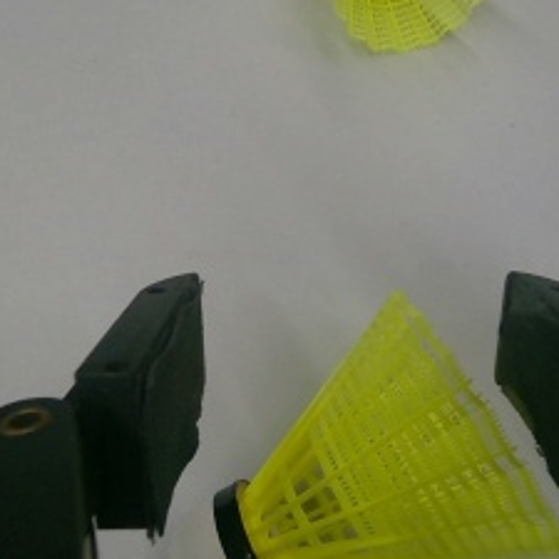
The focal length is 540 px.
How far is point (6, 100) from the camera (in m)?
0.196
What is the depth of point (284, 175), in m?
0.186
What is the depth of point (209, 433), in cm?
15.0
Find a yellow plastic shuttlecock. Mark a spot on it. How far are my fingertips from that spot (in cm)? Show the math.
Where the fingertips would meet: pixel (347, 307), depth ≈ 11.2 cm
Yellow plastic shuttlecock: pixel (398, 11), depth ≈ 21.6 cm
Ahead = object depth - fingertip depth = 21.6 - 11.2 = 10.4 cm
Right of the fingertips ≈ 2.9 cm
Down from the fingertips ≈ -11.3 cm
Straight-line distance = √(ahead² + right² + down²) = √(10.4² + 2.9² + (-11.3)²) = 15.6 cm
